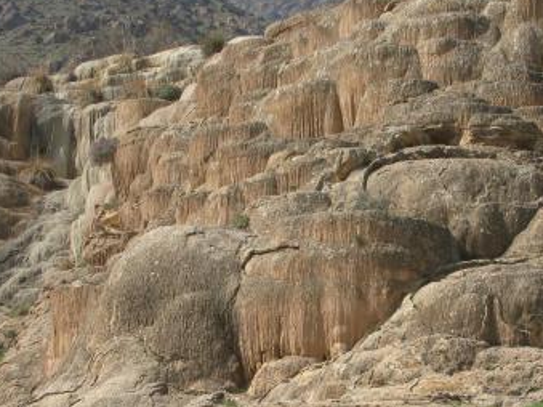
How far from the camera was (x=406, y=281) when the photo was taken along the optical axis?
21.7 meters

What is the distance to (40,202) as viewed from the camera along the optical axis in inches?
1585

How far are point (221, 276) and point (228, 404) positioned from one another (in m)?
3.60

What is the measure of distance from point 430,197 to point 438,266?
1.84m

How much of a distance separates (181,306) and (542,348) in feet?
22.3

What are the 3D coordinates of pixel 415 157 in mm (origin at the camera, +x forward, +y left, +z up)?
(24732, -2842, 898)

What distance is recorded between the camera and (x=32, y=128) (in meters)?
45.2

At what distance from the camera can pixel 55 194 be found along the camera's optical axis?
134ft

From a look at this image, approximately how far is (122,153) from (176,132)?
192 cm

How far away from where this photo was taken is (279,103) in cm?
3072

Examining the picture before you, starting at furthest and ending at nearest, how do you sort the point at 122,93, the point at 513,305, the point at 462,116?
the point at 122,93 > the point at 462,116 > the point at 513,305

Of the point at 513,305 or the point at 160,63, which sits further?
the point at 160,63

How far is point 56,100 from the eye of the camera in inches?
1823

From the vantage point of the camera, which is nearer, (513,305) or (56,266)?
(513,305)

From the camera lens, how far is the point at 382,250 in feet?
71.4

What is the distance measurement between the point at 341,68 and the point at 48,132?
17786mm

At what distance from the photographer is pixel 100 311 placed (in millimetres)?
24032

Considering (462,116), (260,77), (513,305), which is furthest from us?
(260,77)

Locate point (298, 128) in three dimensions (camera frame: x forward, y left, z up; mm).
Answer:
(30212, -656, 1784)

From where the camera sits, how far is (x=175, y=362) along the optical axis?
22604 millimetres

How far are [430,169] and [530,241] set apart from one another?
276 cm

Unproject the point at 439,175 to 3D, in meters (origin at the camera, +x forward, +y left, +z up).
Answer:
(23.86, -3.20, 0.53)

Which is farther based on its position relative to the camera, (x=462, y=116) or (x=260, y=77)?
(x=260, y=77)
